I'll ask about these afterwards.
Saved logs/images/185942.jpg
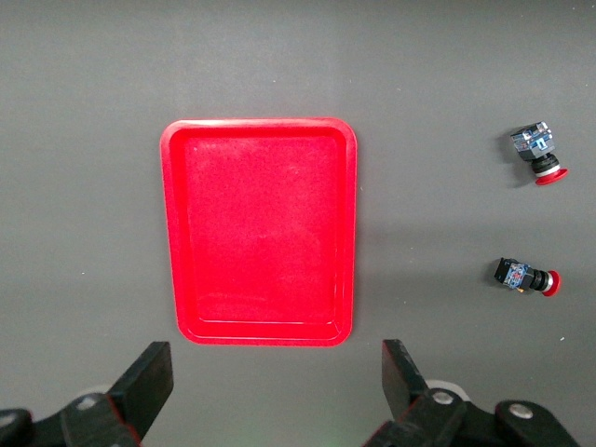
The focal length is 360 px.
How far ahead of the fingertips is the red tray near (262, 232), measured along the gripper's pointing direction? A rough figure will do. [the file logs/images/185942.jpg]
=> 37 centimeters
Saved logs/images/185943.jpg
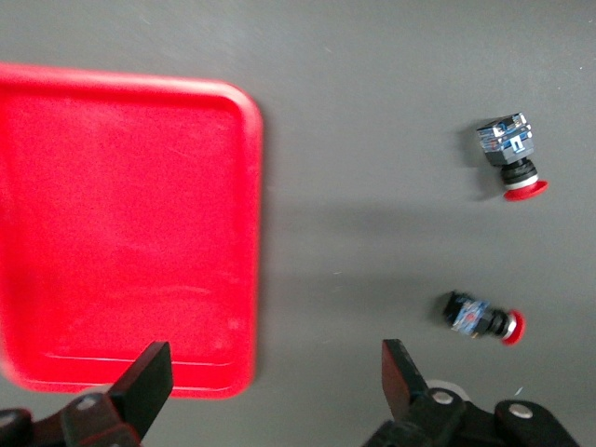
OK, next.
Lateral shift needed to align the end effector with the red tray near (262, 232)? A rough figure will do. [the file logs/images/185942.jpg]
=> 5 centimeters to the left
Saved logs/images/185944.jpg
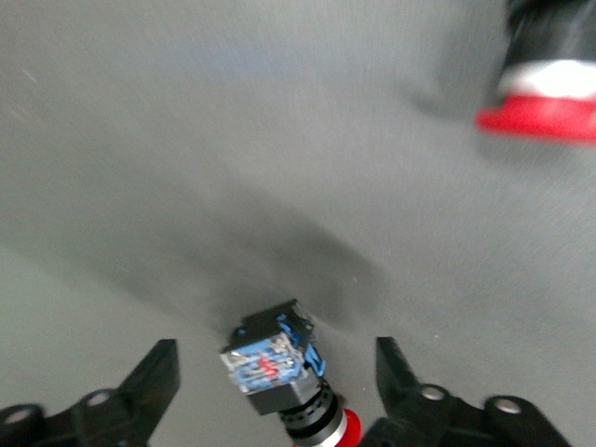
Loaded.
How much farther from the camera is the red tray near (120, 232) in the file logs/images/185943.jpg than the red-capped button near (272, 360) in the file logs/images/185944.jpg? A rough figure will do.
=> 22 centimeters
